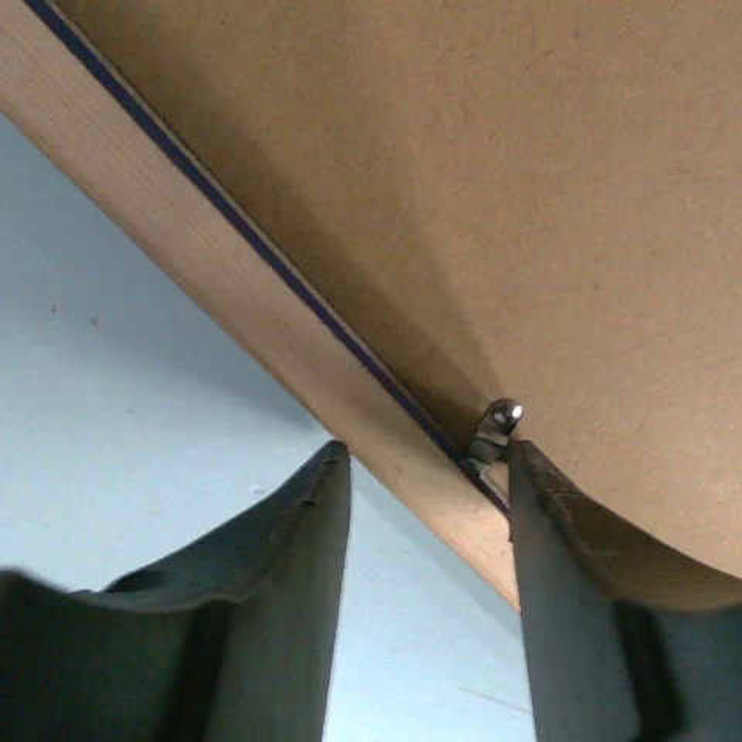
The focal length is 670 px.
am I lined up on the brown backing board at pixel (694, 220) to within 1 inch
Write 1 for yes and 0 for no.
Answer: 0
